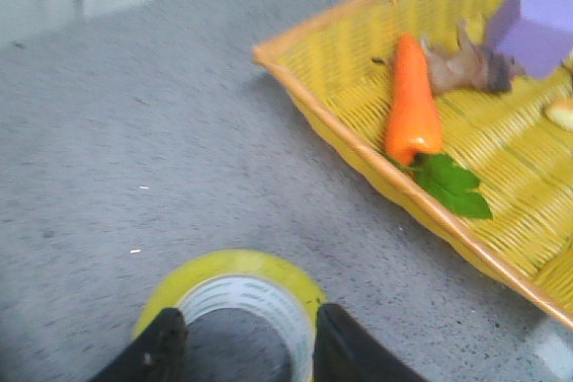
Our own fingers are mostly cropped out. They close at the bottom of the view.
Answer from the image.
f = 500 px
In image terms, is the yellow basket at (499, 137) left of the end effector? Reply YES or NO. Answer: NO
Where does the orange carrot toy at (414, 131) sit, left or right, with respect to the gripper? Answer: Right
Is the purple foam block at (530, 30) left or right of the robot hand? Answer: Right
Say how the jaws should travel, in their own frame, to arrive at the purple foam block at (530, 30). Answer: Right by 9.7 inches, up by 2.9 inches, forward by 14.2 inches
